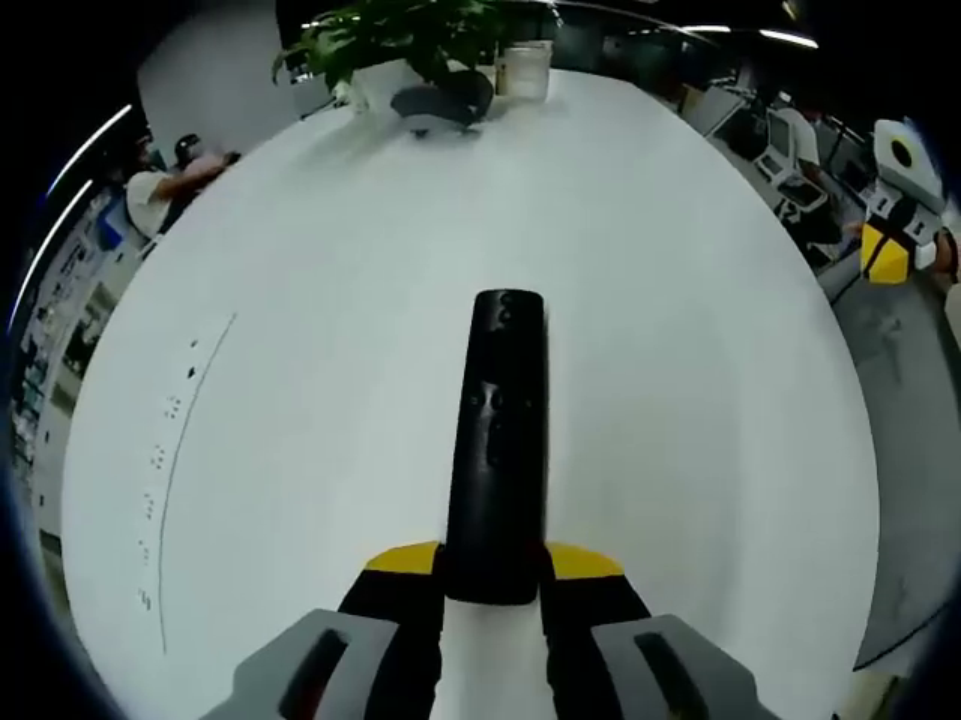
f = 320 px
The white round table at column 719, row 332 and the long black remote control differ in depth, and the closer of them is the long black remote control.
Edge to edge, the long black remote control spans 0.039 metres.
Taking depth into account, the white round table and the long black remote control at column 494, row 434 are 0.172 metres apart.
